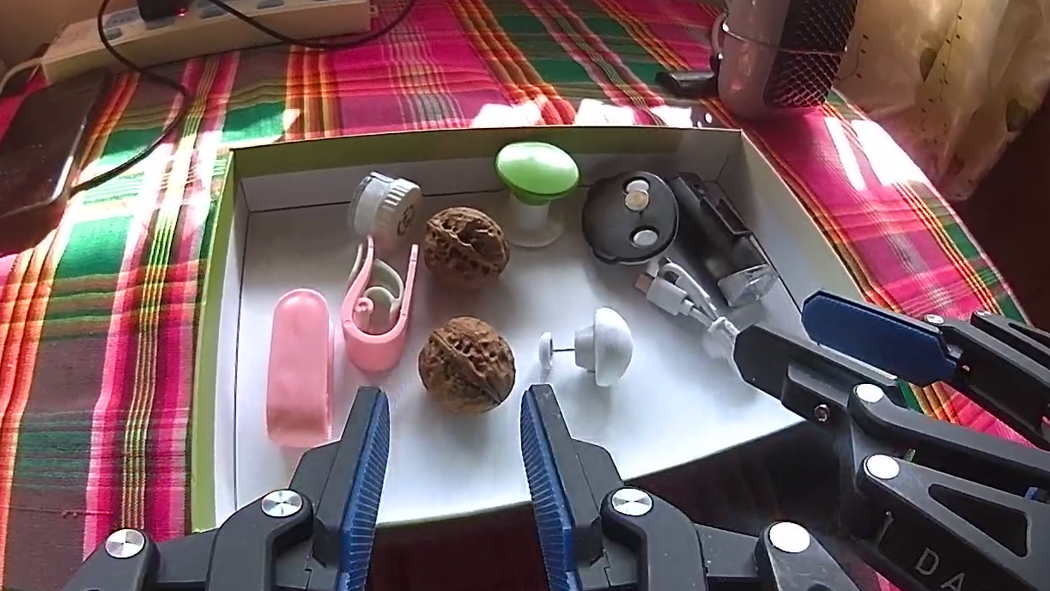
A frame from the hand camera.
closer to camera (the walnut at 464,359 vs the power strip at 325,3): walnut
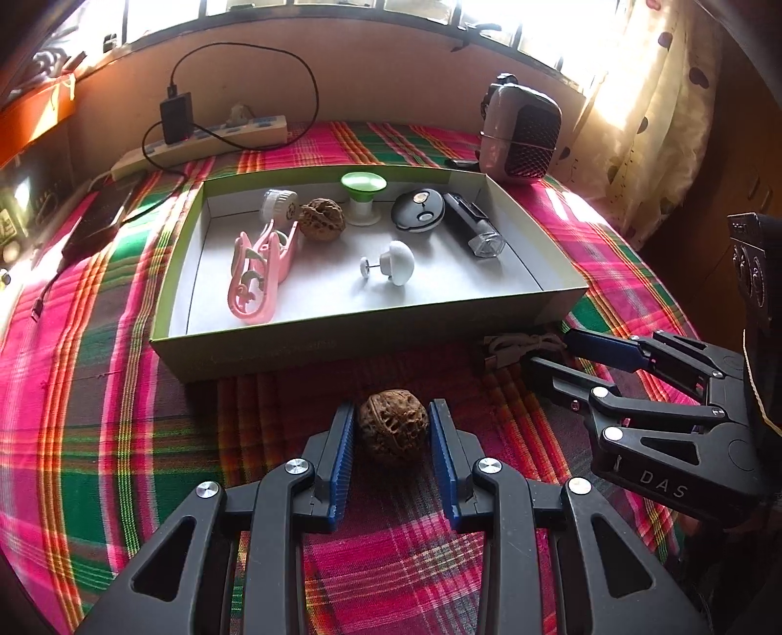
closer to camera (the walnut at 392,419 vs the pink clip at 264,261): walnut
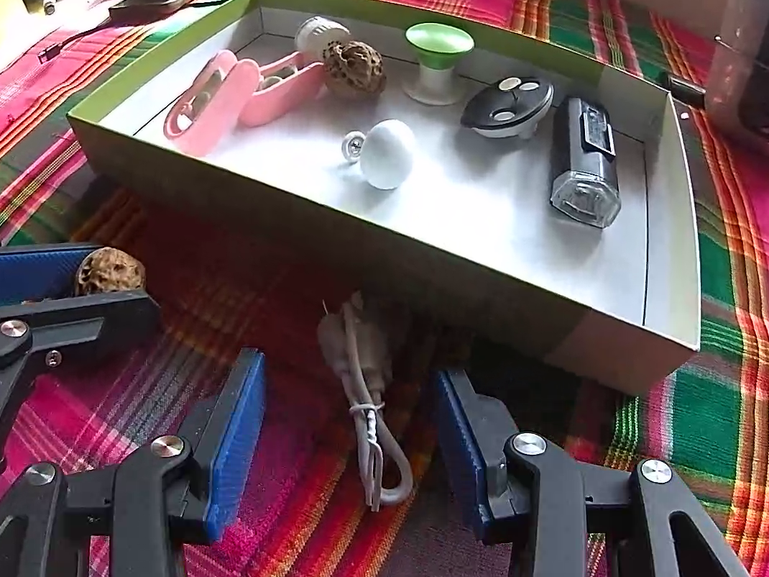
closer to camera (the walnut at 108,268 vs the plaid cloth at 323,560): plaid cloth
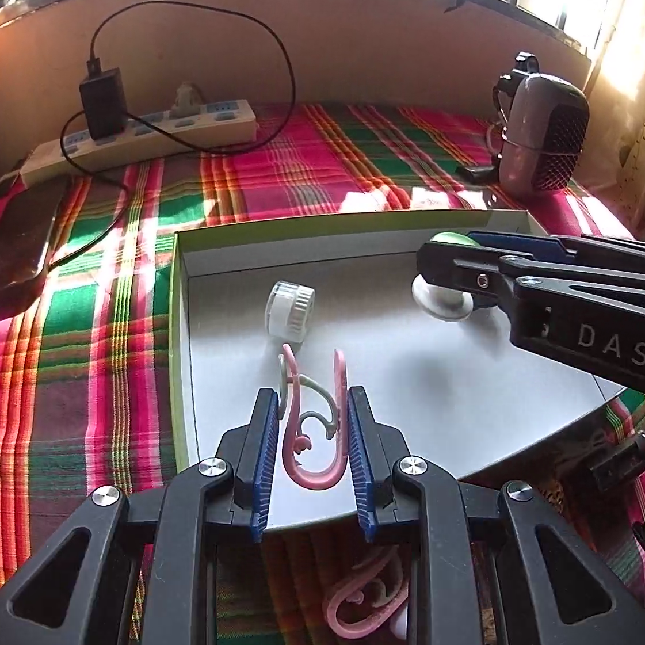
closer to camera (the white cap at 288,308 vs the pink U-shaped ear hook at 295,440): pink U-shaped ear hook
